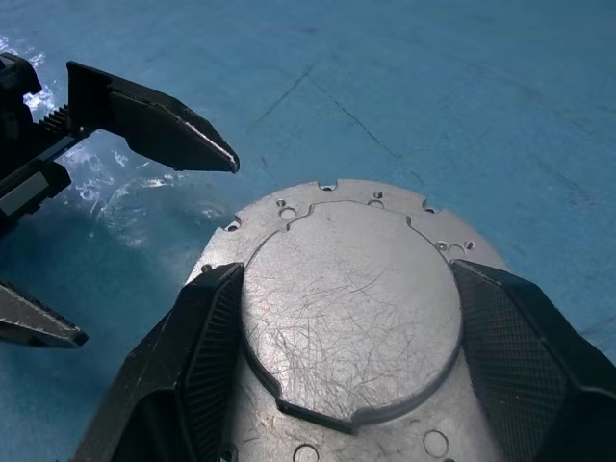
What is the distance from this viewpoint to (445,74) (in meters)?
0.23

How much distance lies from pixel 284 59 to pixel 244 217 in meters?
0.18

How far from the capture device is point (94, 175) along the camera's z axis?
0.20 m

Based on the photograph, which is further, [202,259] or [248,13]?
[248,13]

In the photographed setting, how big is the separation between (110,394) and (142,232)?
12.8 cm

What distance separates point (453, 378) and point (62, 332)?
9.7 centimetres

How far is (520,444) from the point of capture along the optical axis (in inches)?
2.74

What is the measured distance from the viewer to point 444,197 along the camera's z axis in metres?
0.17

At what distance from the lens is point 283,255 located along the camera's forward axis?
106mm

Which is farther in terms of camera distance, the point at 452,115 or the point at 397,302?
the point at 452,115

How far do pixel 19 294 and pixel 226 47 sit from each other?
0.23 meters

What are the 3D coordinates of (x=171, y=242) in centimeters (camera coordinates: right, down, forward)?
(-6.2, 0.4, 17.3)

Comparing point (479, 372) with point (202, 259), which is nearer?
point (479, 372)

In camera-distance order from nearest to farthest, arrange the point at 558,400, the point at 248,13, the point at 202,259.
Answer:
1. the point at 558,400
2. the point at 202,259
3. the point at 248,13

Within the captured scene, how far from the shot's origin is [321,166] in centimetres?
19.3

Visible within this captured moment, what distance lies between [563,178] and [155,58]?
275mm

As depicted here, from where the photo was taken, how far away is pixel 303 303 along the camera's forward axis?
96 millimetres

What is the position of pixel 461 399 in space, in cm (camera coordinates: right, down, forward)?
(3.5, 3.8, 8.5)

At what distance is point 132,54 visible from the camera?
28.7cm

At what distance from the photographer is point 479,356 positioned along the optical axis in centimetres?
8.7

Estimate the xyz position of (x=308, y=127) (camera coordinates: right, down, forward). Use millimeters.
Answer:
(1, -59, 212)

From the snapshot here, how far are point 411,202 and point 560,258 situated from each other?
2.96 inches

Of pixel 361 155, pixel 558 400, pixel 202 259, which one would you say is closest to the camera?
pixel 558 400
